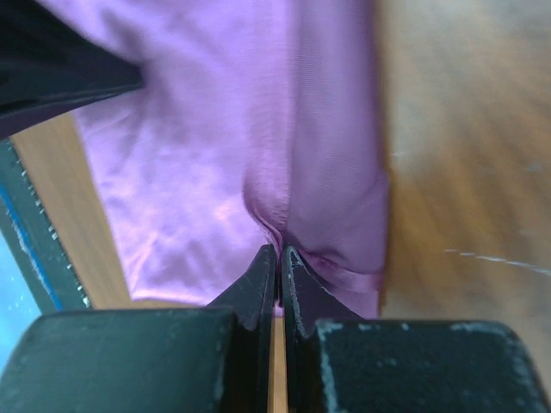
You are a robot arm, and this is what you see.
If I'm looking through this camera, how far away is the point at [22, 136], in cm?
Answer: 29.5
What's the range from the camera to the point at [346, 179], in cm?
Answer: 12.6
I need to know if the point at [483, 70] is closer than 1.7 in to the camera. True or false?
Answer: false
